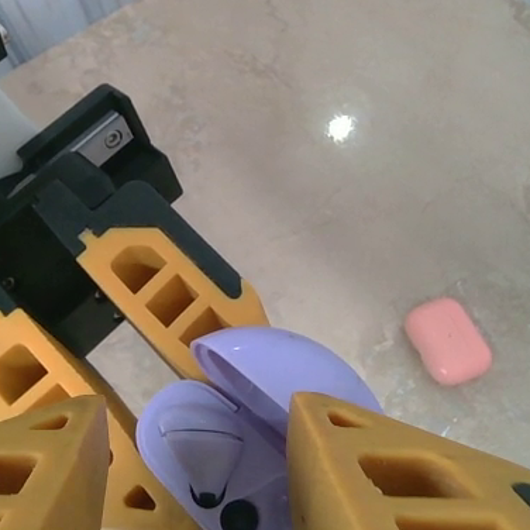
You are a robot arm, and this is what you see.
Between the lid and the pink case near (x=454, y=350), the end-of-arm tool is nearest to the lid.
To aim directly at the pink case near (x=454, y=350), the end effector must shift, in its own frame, down.
